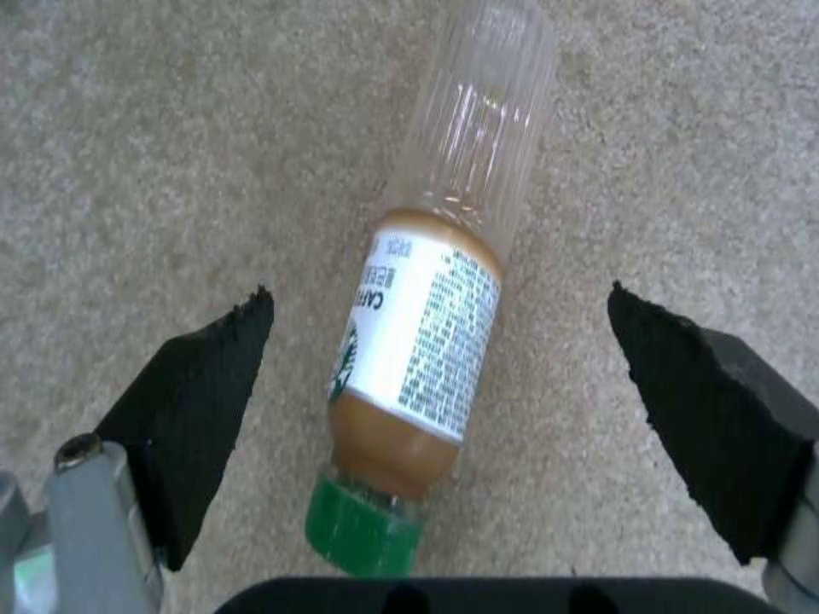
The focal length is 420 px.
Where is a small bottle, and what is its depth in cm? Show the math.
Position in the image: (416, 335)
Opposite edges: (364, 267), (497, 301)
Span in the image = sqrt((497 - 364)^2 + (301 - 267)^2) = 137 px
Actual span: about 4.9 cm
Distance = focal length * actual span / span in the image = 420 * 4.9 / 137 = 15.0 cm
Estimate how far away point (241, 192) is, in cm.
21.3
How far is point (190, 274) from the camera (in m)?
0.21
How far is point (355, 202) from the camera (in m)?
0.20
